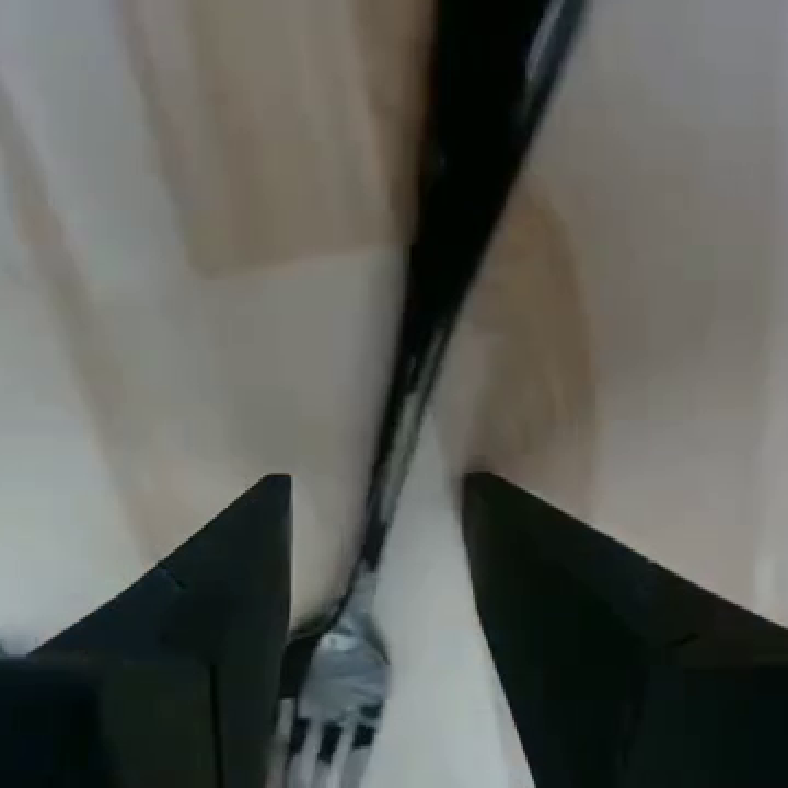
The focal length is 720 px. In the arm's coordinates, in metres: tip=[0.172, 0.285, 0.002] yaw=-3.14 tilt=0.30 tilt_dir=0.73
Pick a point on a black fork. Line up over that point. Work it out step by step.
Black fork: at (395, 473)
Going straight down, the gripper lands at: (402, 502)
Error right in the picture ≈ -0.002 m
Error up in the picture ≈ 0.006 m
Picture right, in the arm's axes = (cos(yaw), sin(yaw)) = (cos(-3.14), sin(-3.14)) = (-1.000, -0.002)
Picture up, in the arm's axes = (-sin(yaw), cos(yaw)) = (0.002, -1.000)
Move = error right * picture right + error up * picture up = -0.002 * (-1.000, -0.002) + 0.006 * (0.002, -1.000) = (0.002, -0.006) m
New position = tip + move = (0.172, 0.285) + (0.002, -0.006) = (0.174, 0.279) m
Distance to move = sqrt(0.002^2 + (-0.006)^2) = 0.006 m
Already lined up (within 0.02 m)? 0.006 < 0.02, so yes
